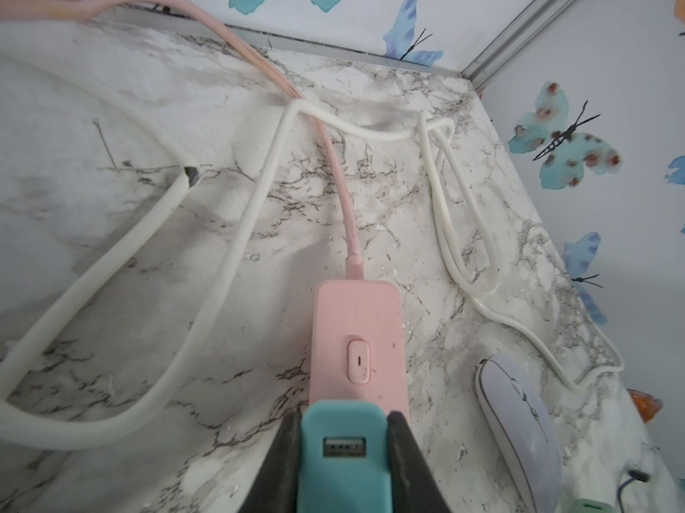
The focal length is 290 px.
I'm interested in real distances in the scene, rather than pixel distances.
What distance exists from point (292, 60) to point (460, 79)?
0.989ft

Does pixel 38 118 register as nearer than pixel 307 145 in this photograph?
Yes

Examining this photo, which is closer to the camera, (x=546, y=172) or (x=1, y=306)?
(x=1, y=306)

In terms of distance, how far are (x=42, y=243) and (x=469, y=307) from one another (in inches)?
10.64

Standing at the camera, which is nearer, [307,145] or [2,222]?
[2,222]

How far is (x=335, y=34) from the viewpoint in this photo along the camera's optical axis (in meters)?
0.269

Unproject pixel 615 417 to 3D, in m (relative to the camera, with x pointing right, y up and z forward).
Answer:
(0.326, -0.182, 0.349)

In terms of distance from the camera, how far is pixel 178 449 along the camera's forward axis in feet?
0.360

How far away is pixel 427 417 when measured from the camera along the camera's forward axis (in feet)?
0.613

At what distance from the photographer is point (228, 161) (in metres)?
0.162

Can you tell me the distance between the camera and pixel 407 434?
0.070 meters

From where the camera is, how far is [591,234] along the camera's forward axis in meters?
0.452

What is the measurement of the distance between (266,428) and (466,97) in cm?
44.7

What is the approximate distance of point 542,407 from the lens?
0.230 m

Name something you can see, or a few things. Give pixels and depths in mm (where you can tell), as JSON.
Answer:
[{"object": "cream cord", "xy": [233, 249]}, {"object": "teal charger", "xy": [343, 461], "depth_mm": 69}, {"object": "pink power strip", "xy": [359, 338], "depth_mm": 128}, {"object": "pale purple mouse", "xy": [517, 426], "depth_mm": 205}]

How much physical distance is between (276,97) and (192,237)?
0.116 m

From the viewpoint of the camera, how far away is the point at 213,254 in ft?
0.463

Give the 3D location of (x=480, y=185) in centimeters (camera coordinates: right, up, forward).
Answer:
(16.1, 7.7, 34.3)
